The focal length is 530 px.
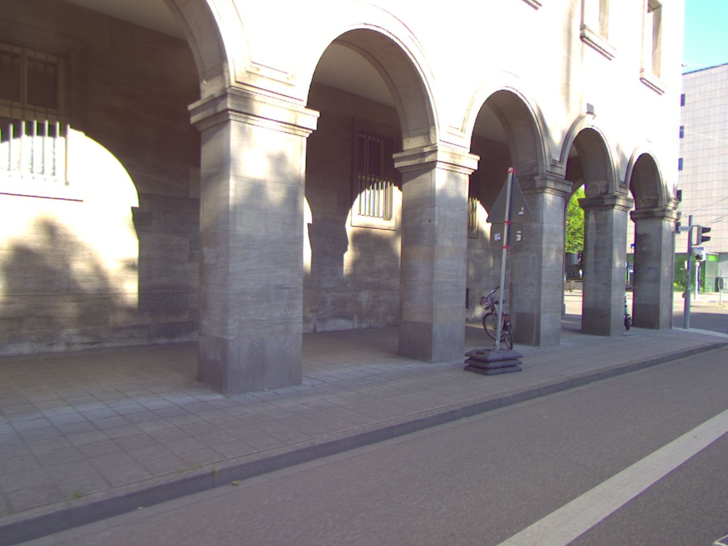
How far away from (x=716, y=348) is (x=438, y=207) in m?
8.38

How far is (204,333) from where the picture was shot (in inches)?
246

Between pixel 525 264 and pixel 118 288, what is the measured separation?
8.02 m

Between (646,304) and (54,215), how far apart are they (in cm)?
1600

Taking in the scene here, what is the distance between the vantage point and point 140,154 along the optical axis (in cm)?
849

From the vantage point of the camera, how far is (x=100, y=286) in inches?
317

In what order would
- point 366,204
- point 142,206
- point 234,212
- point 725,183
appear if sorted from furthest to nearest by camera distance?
point 725,183
point 366,204
point 142,206
point 234,212

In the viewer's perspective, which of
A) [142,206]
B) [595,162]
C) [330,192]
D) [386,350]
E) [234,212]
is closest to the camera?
[234,212]

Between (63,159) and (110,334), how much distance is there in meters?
2.74

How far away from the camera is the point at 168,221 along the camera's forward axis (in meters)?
8.86

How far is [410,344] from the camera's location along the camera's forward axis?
8.91 meters

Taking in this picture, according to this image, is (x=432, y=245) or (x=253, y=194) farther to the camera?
(x=432, y=245)

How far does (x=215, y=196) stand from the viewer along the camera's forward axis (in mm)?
6081

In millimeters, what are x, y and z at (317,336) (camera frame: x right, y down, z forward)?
(-945, 1215, 10468)

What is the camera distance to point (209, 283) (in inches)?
243

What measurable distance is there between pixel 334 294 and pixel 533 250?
4.23 m

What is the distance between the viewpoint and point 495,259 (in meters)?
16.3

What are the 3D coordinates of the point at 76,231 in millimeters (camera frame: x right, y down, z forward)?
(-4453, -620, 7774)

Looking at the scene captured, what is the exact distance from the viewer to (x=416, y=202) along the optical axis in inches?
349

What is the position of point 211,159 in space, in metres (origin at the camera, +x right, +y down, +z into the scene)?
(-1.82, -1.31, 6.15)

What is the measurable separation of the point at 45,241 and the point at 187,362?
9.33 ft

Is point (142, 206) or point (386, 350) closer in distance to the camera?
point (142, 206)

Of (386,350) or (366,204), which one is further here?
(366,204)
